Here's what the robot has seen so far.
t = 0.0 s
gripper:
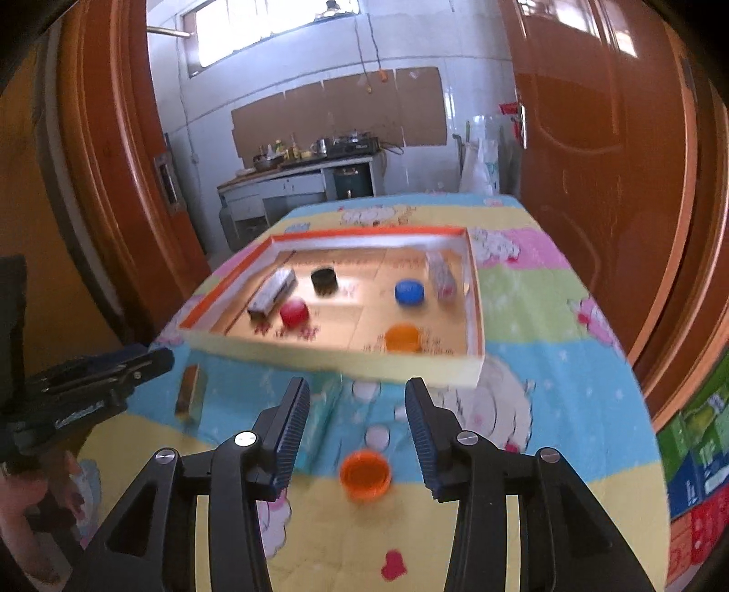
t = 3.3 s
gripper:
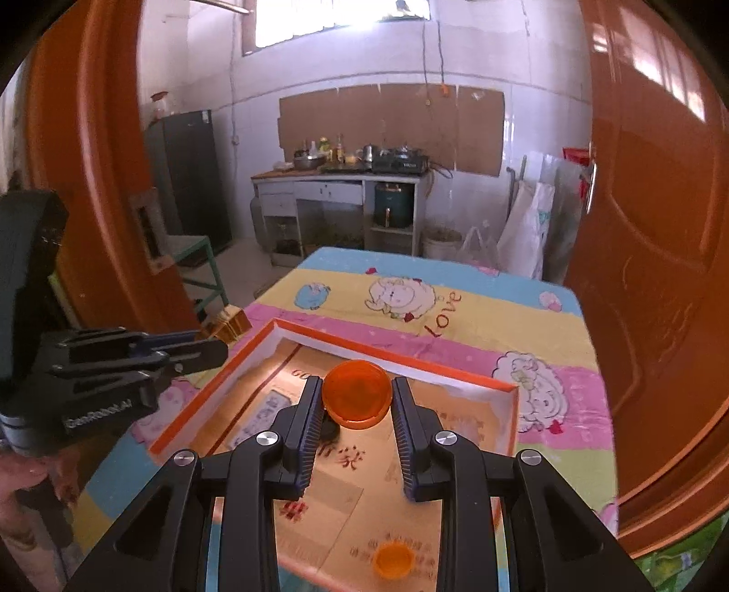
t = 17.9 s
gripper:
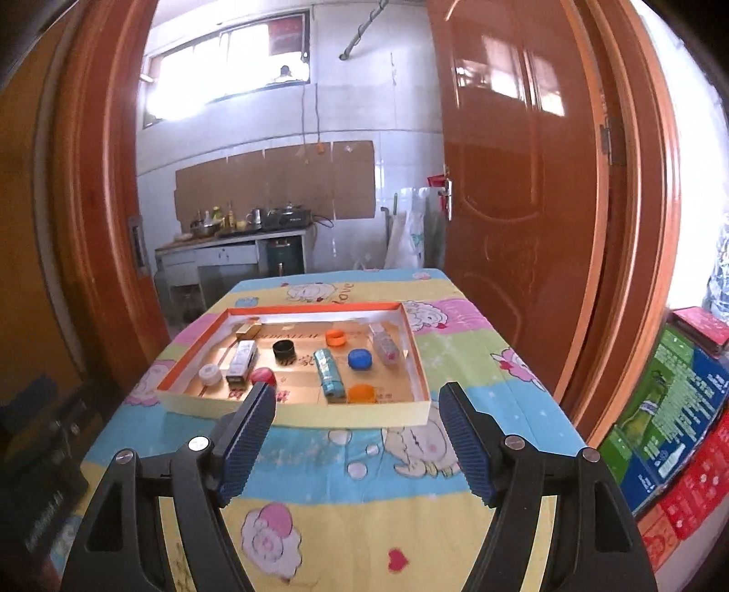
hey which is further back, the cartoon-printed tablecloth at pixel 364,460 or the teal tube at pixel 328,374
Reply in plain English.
Of the cartoon-printed tablecloth at pixel 364,460 and the teal tube at pixel 328,374, the camera is farther from the teal tube.
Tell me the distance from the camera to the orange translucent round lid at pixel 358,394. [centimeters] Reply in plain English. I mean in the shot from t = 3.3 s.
The camera depth at the orange translucent round lid at pixel 358,394 is 11.9 centimetres.
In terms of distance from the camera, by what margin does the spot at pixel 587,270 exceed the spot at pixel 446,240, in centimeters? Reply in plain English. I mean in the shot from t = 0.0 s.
The depth of the spot at pixel 587,270 exceeds that of the spot at pixel 446,240 by 19.1 centimetres.
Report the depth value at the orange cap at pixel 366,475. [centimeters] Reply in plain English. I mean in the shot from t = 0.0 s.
The distance from the camera to the orange cap at pixel 366,475 is 14.8 centimetres.
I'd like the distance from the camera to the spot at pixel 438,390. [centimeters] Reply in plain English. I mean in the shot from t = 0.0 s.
From the lens, the spot at pixel 438,390 is about 19.9 centimetres away.
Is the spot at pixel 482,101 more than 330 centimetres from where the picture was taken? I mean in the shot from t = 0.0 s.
no
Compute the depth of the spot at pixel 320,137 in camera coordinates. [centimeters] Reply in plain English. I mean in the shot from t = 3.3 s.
The image puts the spot at pixel 320,137 at a depth of 195.1 centimetres.
